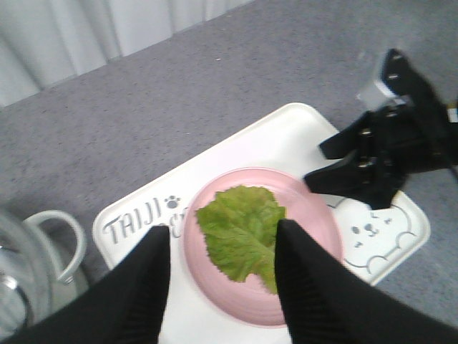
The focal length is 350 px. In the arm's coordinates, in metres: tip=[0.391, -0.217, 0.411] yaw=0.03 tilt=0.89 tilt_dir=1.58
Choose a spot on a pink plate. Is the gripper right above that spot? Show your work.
Pink plate: pixel (245, 300)
Where the gripper would land: (206, 325)
Gap right in the image ≈ 0.046 m
Gap up in the image ≈ 0.026 m
Image right, in the arm's axes = (cos(yaw), sin(yaw)) = (cos(0.03), sin(0.03)) = (1.000, 0.030)
Image up, in the arm's axes = (-sin(yaw), cos(yaw)) = (-0.030, 1.000)
Move = gap right × image right + gap up × image up = 0.046 × (1.000, 0.030) + 0.026 × (-0.030, 1.000) = (0.045, 0.027) m
New position = tip + move = (0.391, -0.217) + (0.045, 0.027) = (0.436, -0.190) m
Length of the move = √(0.045² + 0.027²) = 0.052 m
Lined up (within 0.02 m)? 0.052 ≥ 0.02, so no
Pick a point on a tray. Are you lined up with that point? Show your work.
Tray: pixel (379, 238)
Where the gripper would land: (206, 325)
Gap right in the image ≈ 0.223 m
Gap up in the image ≈ 0.102 m
Image right, in the arm's axes = (cos(yaw), sin(yaw)) = (cos(0.03), sin(0.03)) = (1.000, 0.030)
Image up, in the arm's axes = (-sin(yaw), cos(yaw)) = (-0.030, 1.000)
Move = gap right × image right + gap up × image up = 0.223 × (1.000, 0.030) + 0.102 × (-0.030, 1.000) = (0.220, 0.109) m
New position = tip + move = (0.391, -0.217) + (0.220, 0.109) = (0.611, -0.108) m
Length of the move = √(0.220² + 0.109²) = 0.246 m
Lined up (within 0.02 m)? 0.246 ≥ 0.02, so no
